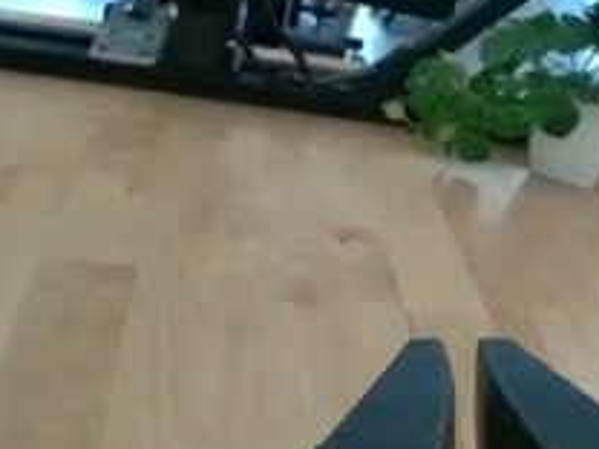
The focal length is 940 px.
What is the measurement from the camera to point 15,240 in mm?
496

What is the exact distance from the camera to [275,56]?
0.816m

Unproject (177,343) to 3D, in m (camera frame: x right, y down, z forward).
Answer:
(-0.055, 0.054, 0.432)

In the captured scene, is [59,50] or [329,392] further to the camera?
[59,50]

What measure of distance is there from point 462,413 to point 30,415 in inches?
7.21

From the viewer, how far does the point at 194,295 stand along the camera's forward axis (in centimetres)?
47.5

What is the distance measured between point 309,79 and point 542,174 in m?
0.205

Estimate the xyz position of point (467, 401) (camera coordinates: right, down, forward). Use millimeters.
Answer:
(77, 80, 421)

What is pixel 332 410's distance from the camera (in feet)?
1.323

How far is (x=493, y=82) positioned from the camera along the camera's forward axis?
0.695 m

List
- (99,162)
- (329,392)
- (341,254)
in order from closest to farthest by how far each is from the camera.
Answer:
(329,392) < (341,254) < (99,162)

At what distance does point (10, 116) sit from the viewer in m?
0.649

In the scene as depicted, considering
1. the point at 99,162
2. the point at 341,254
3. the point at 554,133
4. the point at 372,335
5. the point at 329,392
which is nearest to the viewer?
the point at 329,392

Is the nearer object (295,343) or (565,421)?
(565,421)

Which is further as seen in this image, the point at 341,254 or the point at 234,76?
the point at 234,76

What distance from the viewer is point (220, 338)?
0.443 metres

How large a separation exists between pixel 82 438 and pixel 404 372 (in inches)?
11.51

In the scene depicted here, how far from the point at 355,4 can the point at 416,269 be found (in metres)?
0.680

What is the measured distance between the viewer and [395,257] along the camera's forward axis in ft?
1.798

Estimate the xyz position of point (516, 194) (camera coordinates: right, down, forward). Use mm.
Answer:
(160, -22, 672)

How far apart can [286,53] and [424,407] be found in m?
0.763

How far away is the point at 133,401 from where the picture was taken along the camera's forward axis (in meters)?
0.390

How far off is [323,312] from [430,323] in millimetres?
56
